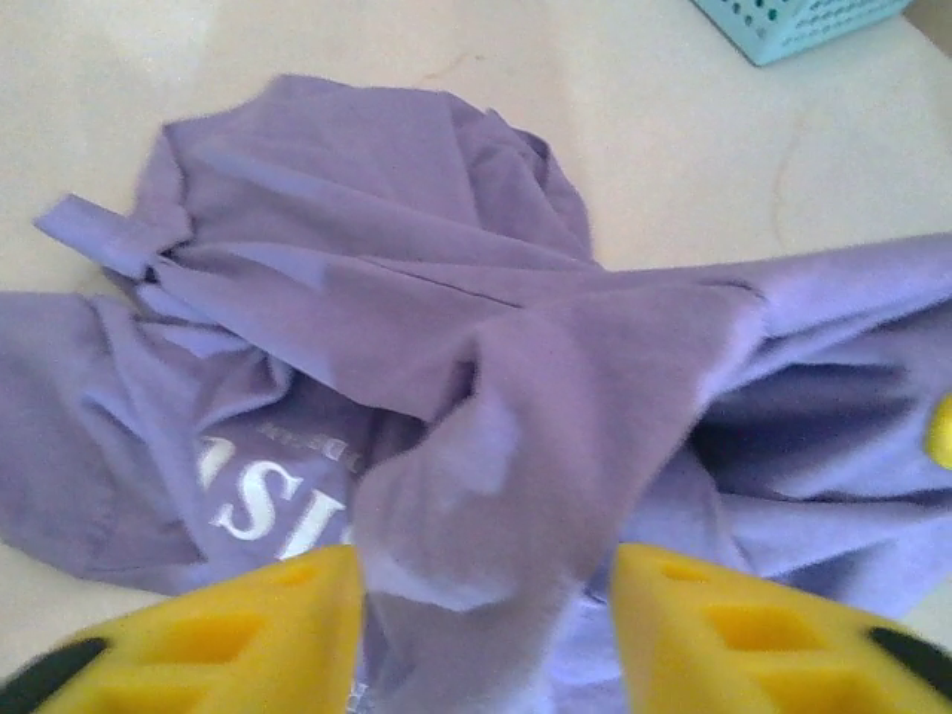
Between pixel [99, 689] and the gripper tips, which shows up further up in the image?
the gripper tips
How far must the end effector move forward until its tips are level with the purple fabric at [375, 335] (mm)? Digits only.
149
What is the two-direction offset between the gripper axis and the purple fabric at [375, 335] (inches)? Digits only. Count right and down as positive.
(-1.7, 0.9)
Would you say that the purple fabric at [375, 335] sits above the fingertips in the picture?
yes
